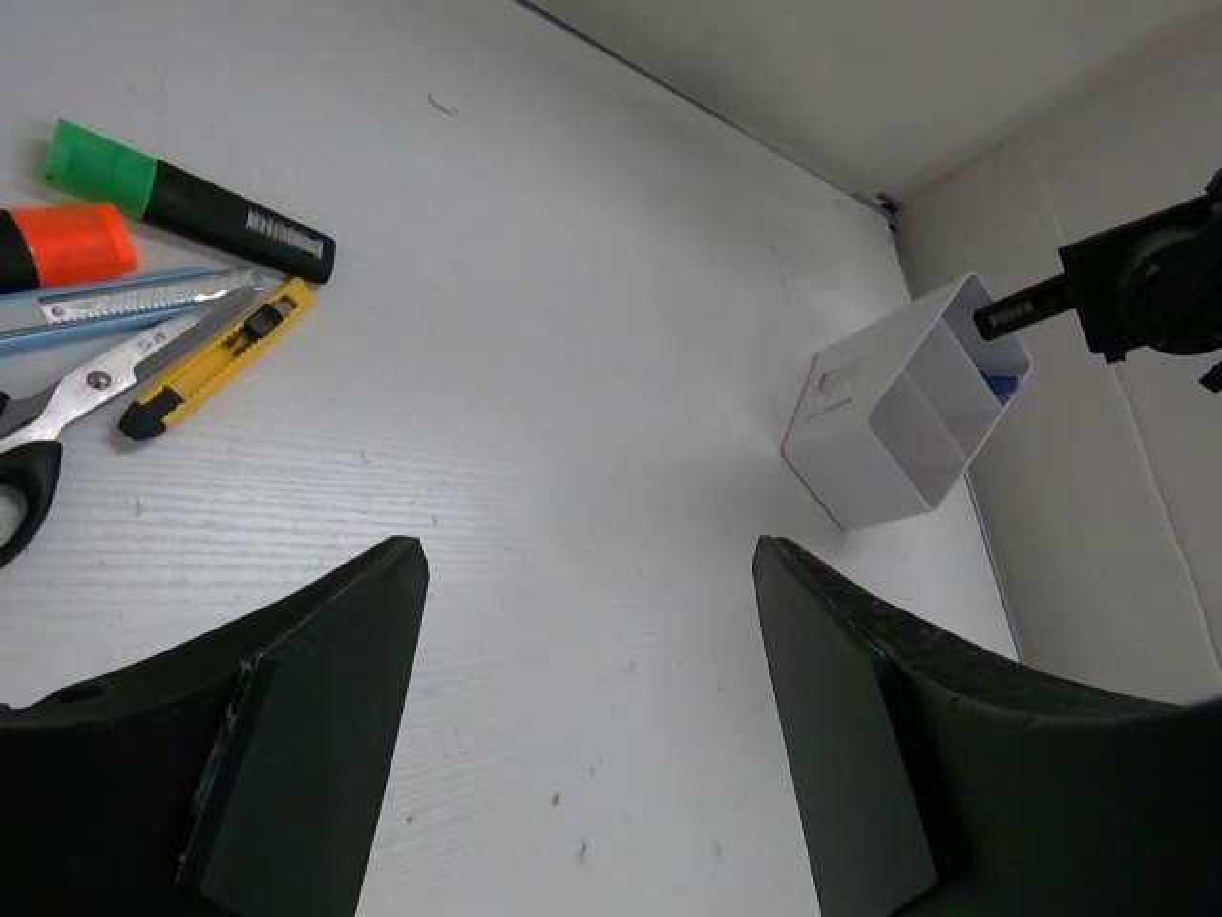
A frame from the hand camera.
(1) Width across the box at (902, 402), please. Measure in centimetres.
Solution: 13.2 cm
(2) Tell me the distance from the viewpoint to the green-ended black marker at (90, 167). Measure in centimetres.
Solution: 26.9 cm
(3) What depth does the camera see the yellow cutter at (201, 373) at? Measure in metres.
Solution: 0.282 m
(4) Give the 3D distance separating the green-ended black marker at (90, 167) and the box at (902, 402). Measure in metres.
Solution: 0.473 m
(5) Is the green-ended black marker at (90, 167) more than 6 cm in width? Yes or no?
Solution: No
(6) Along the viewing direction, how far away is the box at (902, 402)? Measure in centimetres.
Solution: 52.5 cm
